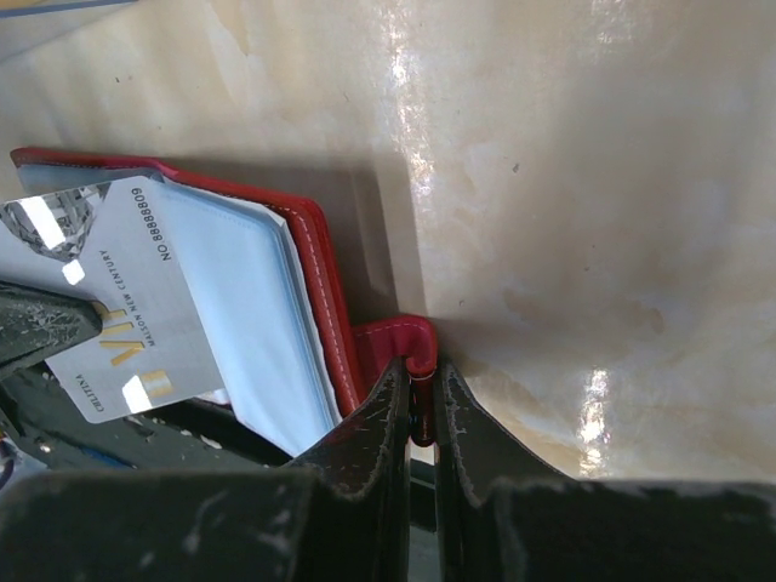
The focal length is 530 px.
> Which side of the white credit card at pixel (78, 243), right or left as the camera sees it, would you poke so that it slides closer to the red wallet at pixel (359, 348)?
left
> If the photo were mistakenly rotated 180 degrees and then flipped left-to-right, which side of centre would the white credit card at pixel (78, 243) be on, left or right?
left
> Which has less clearance from the photo's top edge, the white credit card at pixel (78, 243) or the red wallet at pixel (359, 348)?
the white credit card
